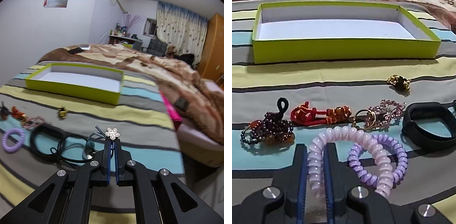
For this image, is the camera closer to the spot at (252, 7) or not, when compared with the spot at (408, 108)?
No
How far from the camera would you say the green box at (345, 53) is, in metres?
0.282 m
Say the depth of the spot at (437, 83). In metres, please.
0.284 m
The spot at (393, 195) or the spot at (341, 180): which one is farther away from the camera?
The spot at (393, 195)
Between the spot at (232, 220) and the green box at (345, 53), how far is it, in metres?
0.252 m
distance camera the spot at (232, 220)
In metres, please.
0.062 m
